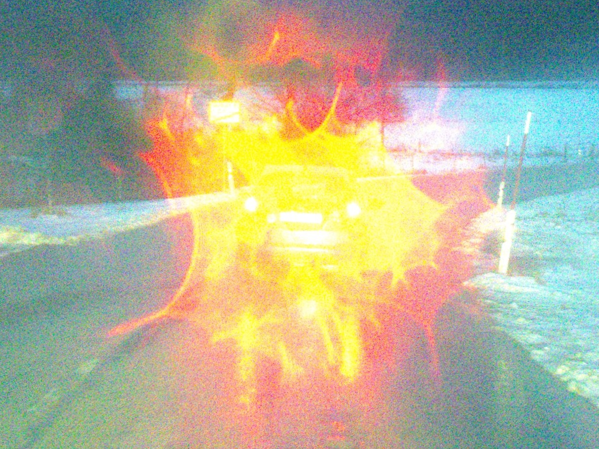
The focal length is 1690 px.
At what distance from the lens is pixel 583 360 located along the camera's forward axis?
14050 mm

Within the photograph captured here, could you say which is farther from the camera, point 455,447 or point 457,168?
point 457,168

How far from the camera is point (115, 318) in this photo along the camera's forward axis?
1592 centimetres

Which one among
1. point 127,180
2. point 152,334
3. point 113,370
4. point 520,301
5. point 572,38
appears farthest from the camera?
point 127,180

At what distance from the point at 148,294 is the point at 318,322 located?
2738 mm

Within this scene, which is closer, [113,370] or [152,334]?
[113,370]

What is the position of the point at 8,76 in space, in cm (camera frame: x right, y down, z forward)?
(-476, -240, 2755)

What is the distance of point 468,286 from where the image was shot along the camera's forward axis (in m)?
24.2

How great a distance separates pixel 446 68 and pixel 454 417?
13.9 meters

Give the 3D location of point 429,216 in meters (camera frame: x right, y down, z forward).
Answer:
(1.57, -0.10, 20.47)

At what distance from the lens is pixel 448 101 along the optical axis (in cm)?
2414

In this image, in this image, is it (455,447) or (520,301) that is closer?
(455,447)

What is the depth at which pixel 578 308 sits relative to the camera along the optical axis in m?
20.1

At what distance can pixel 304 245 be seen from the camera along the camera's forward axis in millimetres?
20582

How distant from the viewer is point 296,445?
367 inches

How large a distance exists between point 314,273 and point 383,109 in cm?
5428

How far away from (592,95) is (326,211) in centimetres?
540

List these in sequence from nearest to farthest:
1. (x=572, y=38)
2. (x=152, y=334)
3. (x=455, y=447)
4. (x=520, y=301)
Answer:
(x=455, y=447) < (x=152, y=334) < (x=520, y=301) < (x=572, y=38)

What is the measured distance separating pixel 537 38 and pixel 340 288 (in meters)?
5.47

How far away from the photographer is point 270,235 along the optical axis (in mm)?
20741

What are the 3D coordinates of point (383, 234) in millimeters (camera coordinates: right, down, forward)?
(1013, 124, 20573)

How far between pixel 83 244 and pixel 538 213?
7407 mm

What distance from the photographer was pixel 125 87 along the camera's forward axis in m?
48.7
